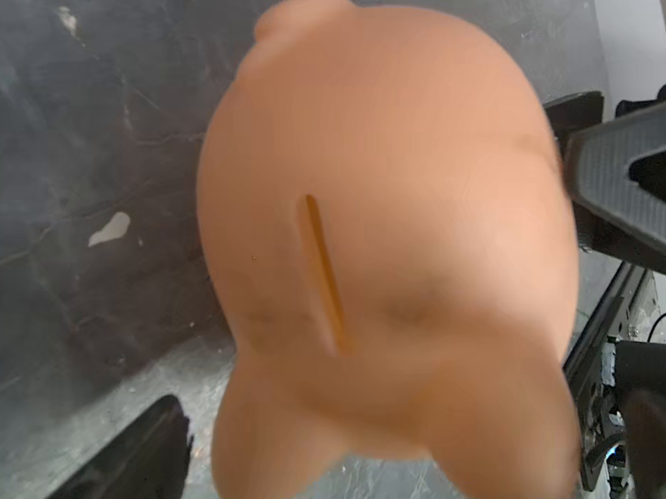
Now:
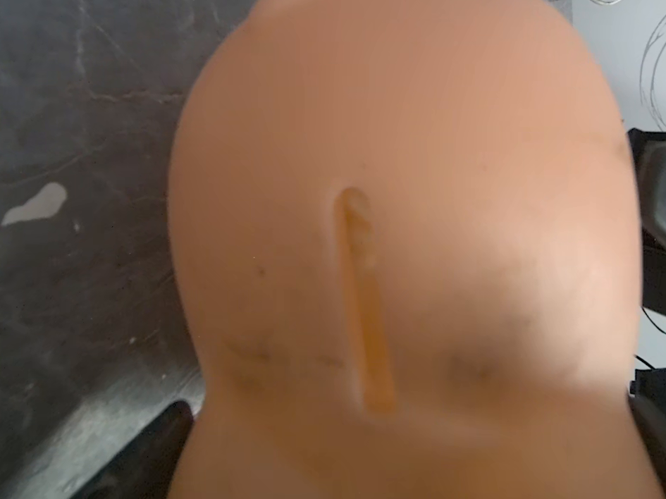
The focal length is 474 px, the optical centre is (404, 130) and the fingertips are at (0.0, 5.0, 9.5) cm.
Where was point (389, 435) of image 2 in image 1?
[357, 369]
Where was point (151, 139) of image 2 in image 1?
[187, 170]
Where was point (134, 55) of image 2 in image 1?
[166, 107]
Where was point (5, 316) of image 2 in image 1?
[99, 311]
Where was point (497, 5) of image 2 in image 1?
[420, 39]
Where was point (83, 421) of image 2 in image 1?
[163, 384]
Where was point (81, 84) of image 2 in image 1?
[130, 137]
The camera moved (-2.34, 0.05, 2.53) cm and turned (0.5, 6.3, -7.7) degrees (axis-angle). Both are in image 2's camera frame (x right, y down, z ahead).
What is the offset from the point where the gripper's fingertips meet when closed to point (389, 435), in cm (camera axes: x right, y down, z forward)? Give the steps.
Match in image 1: (357, 369)
Lens distortion: small
Corrected for the turn = (357, 369) rotated by (-0.5, -6.3, 7.7) degrees = (270, 367)
Parallax in x = 270 - 389 = -119 px
Pixels from centre = 270 - 404 = -134 px
Depth = (focal length * move right - pixels from centre * move ahead) / parallax = (474 * (-2.34) - (-134) * 2.53) / (-119) = (-1109.16 - (-339.02)) / (-119) = -770.14 / (-119) = 6.5 cm
Right of the camera: about -0.2 cm
Down from the camera: about 3.9 cm
From the fingertips = (right, down, depth) - fingertips = (-0.2, 3.9, 6.5) - (0.0, 5.0, 9.5) = (-0.2, -1.1, -3.0) cm
Would the fingertips close on that exact spot? no
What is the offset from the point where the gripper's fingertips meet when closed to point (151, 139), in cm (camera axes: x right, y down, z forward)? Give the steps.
Match in image 1: (187, 170)
Lens distortion: small
Corrected for the turn = (187, 170) rotated by (-0.5, -6.3, 7.7) degrees = (116, 142)
Parallax in x = 116 - 151 = -35 px
Pixels from centre = 116 - 404 = -288 px
Depth = (focal length * move right - pixels from centre * move ahead) / parallax = (474 * (-2.34) - (-288) * 2.53) / (-35) = (-1109.16 - (-728.64)) / (-35) = -380.52 / (-35) = 10.9 cm
Right of the camera = (x - centre x) * depth / focal length = (151 - 404) * 10.9 / 474 = -5.8 cm
Down from the camera = (y - centre y) * depth / focal length = (139 - 130) * 10.9 / 474 = 0.2 cm
From the fingertips = (right, down, depth) - fingertips = (-5.8, 0.2, 10.9) - (0.0, 5.0, 9.5) = (-5.8, -4.8, 1.4) cm
Would the fingertips close on that exact spot? no
